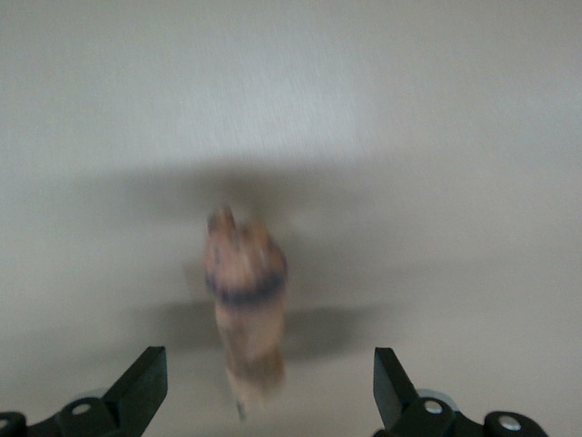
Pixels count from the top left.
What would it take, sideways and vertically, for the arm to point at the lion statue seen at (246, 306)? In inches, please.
left 0.4 inches; up 1.1 inches
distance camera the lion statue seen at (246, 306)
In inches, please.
about 5.9 inches
